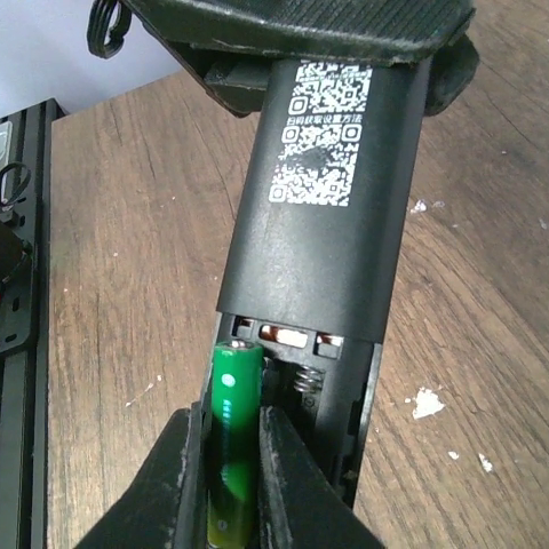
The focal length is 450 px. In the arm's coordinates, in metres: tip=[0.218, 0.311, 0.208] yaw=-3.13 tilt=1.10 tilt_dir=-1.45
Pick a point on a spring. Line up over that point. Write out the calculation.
Spring: at (310, 378)
Going straight down, the gripper lands at: (251, 435)
Gap right in the picture ≈ 0.013 m
Gap up in the picture ≈ 0.008 m
Picture right, in the arm's axes = (cos(yaw), sin(yaw)) = (cos(-3.13), sin(-3.13)) = (-1.000, -0.012)
Picture up, in the arm's axes = (-sin(yaw), cos(yaw)) = (0.012, -1.000)
Move = gap right × picture right + gap up × picture up = 0.013 × (-1.000, -0.012) + 0.008 × (0.012, -1.000) = (-0.013, -0.008) m
Goal = tip + move = (0.218, 0.311) + (-0.013, -0.008) = (0.205, 0.303) m
Length of the move = √((-0.013)² + (-0.008)²) = 0.015 m
Lined up before moving (within 0.02 m)? 0.015 < 0.02, so yes
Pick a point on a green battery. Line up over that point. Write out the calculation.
Green battery: at (237, 359)
Going straight down, the gripper lands at: (251, 435)
Gap right in the picture ≈ 0.001 m
Gap up in the picture ≈ 0.008 m
Picture right, in the arm's axes = (cos(yaw), sin(yaw)) = (cos(-3.13), sin(-3.13)) = (-1.000, -0.012)
Picture up, in the arm's axes = (-sin(yaw), cos(yaw)) = (0.012, -1.000)
Move = gap right × picture right + gap up × picture up = 0.001 × (-1.000, -0.012) + 0.008 × (0.012, -1.000) = (-0.001, -0.008) m
Goal = tip + move = (0.218, 0.311) + (-0.001, -0.008) = (0.217, 0.303) m
Length of the move = √((-0.001)² + (-0.008)²) = 0.008 m
Lined up before moving (within 0.02 m)? 0.008 < 0.02, so yes
